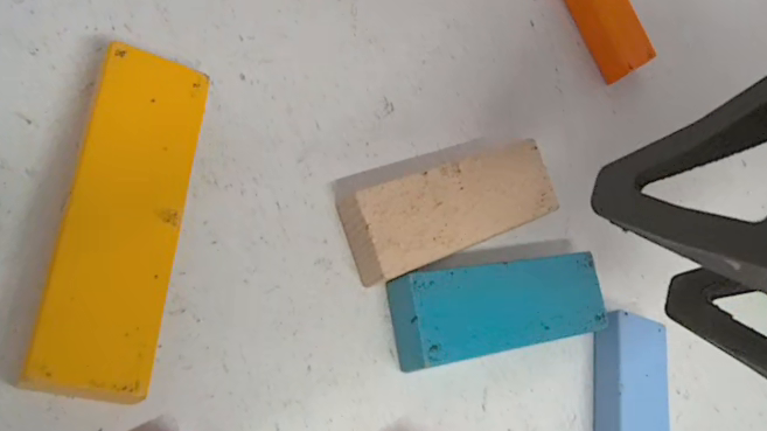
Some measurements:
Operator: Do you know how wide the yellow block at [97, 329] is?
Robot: The breadth of the yellow block at [97, 329] is about 0.03 m.
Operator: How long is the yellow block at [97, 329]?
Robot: Measured end to end, the yellow block at [97, 329] is approximately 0.09 m.
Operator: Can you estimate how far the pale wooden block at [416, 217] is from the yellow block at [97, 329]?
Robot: Going straight from the yellow block at [97, 329] to the pale wooden block at [416, 217] covers 0.11 m.
